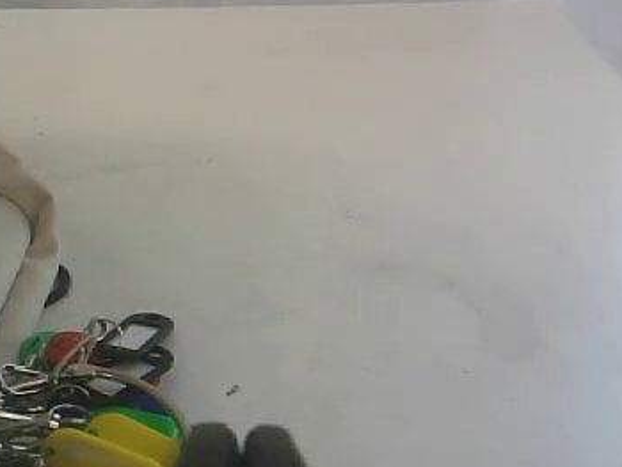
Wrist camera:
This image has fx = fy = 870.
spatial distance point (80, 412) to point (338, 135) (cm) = 27
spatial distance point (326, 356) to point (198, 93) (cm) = 26
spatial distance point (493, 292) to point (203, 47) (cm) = 31
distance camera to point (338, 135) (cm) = 52
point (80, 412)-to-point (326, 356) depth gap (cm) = 6
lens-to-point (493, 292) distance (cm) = 40
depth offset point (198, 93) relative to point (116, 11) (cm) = -11
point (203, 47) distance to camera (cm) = 62
